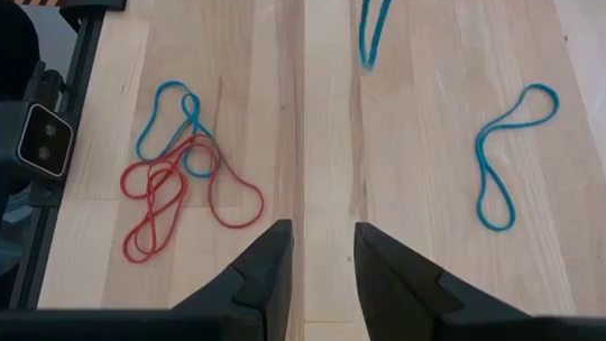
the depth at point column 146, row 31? The camera is 32.2 cm from point column 146, row 31.
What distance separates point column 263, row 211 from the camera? Estimated at 27.0 cm.
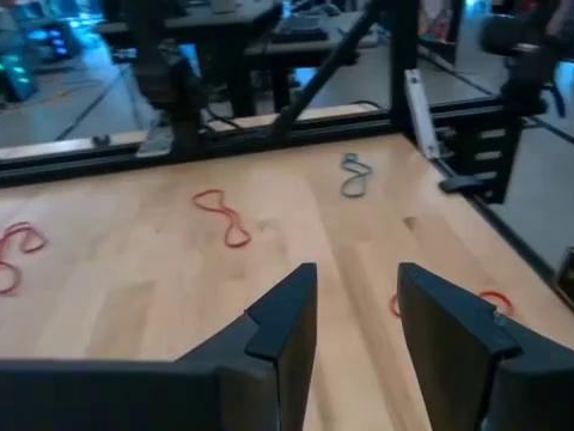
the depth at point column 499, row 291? The camera is 33.9 cm from point column 499, row 291.
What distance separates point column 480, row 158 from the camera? Estimated at 69.0 cm.
